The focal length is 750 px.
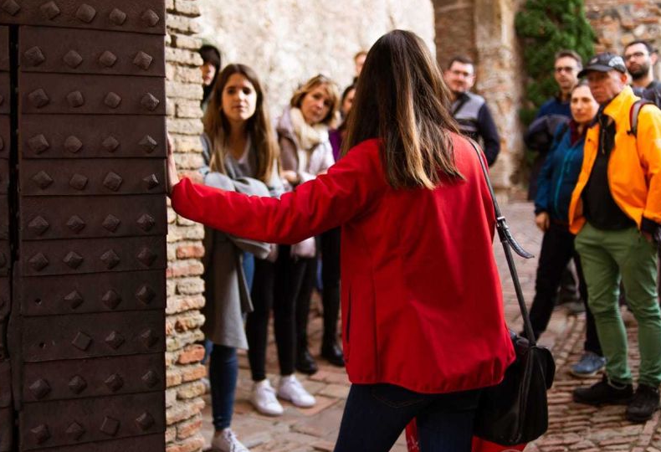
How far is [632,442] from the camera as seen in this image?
3.65 metres

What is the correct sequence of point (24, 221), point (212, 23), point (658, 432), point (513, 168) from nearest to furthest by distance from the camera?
point (24, 221) → point (658, 432) → point (212, 23) → point (513, 168)

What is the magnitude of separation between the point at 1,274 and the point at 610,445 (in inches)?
117

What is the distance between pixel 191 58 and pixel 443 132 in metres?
1.77

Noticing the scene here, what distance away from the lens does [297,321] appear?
516 centimetres

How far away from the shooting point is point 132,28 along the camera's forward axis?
1949mm

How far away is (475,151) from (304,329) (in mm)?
3244

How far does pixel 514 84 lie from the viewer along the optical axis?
1148 cm

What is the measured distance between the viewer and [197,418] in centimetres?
355

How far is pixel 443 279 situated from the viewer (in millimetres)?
2015

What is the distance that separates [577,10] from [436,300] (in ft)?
35.0

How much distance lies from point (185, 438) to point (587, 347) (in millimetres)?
2673

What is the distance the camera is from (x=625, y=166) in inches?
153

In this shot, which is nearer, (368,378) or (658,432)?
(368,378)

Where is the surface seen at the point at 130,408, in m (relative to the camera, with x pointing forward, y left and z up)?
(1.98, 0.52, -0.48)

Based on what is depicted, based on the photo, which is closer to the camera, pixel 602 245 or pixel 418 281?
pixel 418 281

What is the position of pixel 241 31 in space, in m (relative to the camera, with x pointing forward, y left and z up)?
(5.87, 0.70, 1.53)

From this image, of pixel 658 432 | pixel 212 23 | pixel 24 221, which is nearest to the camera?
pixel 24 221

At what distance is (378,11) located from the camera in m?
7.80

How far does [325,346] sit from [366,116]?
3543mm

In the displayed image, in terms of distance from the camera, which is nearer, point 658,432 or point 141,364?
point 141,364

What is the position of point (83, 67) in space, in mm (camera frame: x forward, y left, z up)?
(1912, 632, 406)

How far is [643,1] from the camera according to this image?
37.4 feet
